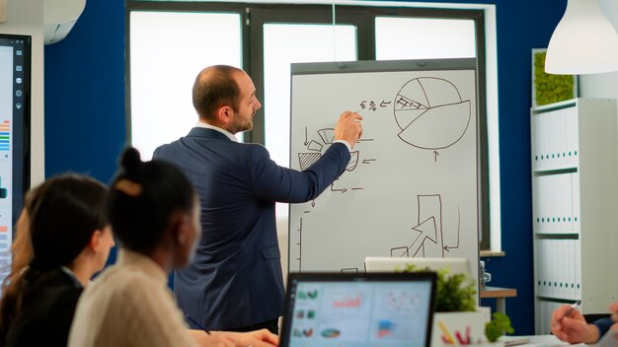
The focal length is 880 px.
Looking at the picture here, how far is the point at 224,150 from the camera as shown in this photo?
10.4 ft

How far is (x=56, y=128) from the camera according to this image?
492cm

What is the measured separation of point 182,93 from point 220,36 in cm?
44

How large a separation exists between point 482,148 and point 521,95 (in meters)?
0.44

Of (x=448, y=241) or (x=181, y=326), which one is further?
(x=448, y=241)

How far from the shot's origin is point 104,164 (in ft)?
16.3

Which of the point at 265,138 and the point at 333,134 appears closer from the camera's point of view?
the point at 333,134

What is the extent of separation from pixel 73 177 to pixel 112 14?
321 cm

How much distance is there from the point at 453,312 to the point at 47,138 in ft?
11.4

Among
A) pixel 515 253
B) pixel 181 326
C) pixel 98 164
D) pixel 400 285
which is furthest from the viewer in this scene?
pixel 515 253

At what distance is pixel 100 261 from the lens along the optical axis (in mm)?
1974

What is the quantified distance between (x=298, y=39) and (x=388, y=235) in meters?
2.35

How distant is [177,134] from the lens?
5434mm

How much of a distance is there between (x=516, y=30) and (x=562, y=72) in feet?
7.19

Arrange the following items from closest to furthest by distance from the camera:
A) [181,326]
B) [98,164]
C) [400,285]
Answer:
[181,326], [400,285], [98,164]

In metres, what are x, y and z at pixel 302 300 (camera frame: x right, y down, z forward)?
(-0.01, 0.26, 1.83)

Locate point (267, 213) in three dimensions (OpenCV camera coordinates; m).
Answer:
(-0.15, 0.15, 3.24)

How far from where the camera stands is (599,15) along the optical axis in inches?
149

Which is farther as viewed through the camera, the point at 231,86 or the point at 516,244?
the point at 516,244

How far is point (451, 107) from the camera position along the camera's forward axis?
3682 millimetres

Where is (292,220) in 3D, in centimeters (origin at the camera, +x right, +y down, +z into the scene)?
(-7, 19, 365)

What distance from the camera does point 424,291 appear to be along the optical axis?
1.76 meters

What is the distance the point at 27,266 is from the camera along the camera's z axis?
203 centimetres
